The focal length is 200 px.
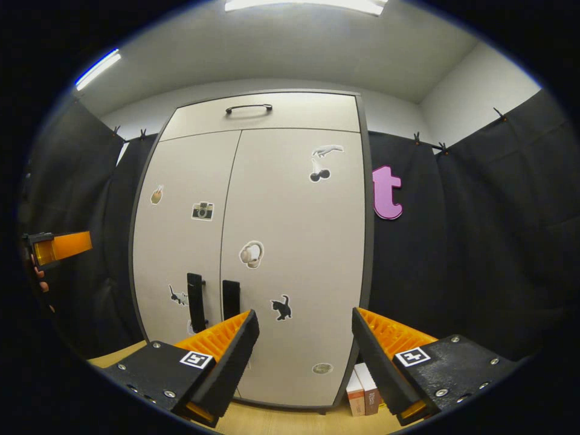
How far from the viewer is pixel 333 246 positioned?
321mm

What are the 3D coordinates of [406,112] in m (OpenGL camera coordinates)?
(0.990, 1.057, -1.231)

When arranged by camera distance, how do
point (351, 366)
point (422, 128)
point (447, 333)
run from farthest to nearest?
point (422, 128), point (447, 333), point (351, 366)

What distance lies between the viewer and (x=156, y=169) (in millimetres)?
373

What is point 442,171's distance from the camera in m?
0.782

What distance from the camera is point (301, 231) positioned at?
13.06 inches

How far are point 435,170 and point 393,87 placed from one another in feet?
4.037

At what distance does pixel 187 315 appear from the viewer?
317mm

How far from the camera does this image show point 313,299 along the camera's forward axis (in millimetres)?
306

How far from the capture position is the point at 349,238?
32.2 centimetres

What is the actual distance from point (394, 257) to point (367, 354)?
921 millimetres

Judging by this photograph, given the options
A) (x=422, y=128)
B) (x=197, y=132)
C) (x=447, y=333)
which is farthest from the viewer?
(x=422, y=128)

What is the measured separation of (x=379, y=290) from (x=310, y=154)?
82.9 centimetres

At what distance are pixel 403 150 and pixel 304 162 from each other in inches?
37.47

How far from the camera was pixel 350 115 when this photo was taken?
0.379m

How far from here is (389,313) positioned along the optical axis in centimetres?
79.7

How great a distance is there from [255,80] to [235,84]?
20.7 centimetres

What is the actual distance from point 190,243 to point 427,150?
127.8 cm

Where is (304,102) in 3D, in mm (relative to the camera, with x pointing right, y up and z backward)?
(29, 323, -400)

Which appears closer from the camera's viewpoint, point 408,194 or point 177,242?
point 177,242

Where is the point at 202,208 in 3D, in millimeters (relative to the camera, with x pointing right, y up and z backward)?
(-174, 20, -358)

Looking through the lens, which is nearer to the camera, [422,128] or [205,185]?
[205,185]

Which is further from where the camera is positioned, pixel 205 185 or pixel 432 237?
pixel 432 237
